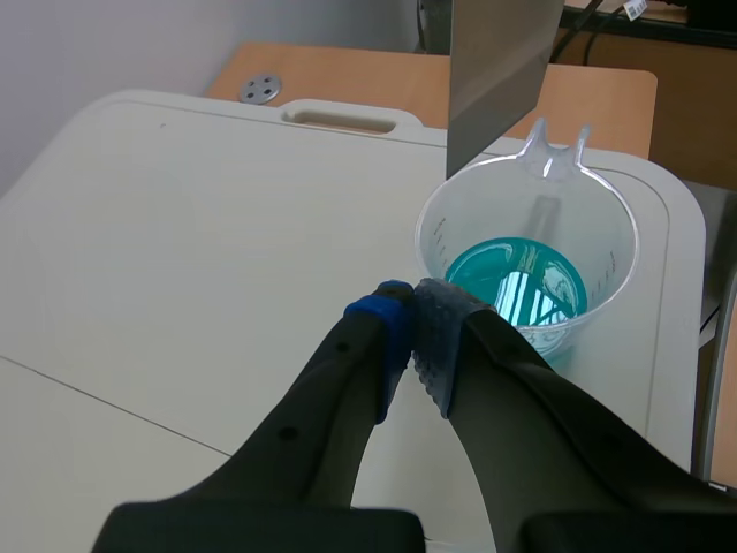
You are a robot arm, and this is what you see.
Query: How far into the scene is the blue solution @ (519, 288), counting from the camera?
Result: Approx. 26.4cm
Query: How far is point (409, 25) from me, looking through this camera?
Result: Approx. 146.8cm
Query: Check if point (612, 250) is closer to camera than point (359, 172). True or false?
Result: True
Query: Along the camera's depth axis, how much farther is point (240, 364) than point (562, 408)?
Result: Approx. 22.1cm
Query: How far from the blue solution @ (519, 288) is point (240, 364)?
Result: Approx. 17.7cm
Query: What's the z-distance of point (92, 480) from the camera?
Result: Approx. 26.6cm
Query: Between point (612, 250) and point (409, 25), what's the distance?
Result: Approx. 150.9cm
